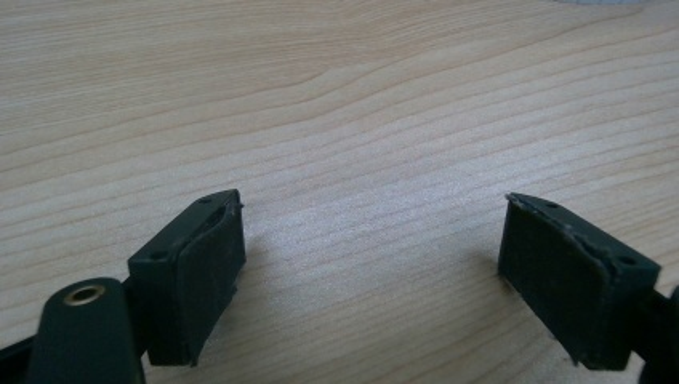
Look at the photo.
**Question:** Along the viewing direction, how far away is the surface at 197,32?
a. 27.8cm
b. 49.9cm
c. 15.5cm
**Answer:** c.

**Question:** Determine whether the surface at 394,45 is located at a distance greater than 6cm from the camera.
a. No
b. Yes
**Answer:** b.

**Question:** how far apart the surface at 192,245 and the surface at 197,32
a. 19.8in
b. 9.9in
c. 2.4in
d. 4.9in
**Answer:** d.

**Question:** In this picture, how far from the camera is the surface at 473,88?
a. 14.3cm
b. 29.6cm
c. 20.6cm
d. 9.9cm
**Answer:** a.

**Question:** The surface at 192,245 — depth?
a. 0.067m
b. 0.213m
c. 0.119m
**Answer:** a.

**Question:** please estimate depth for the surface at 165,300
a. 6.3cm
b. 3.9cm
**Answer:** a.

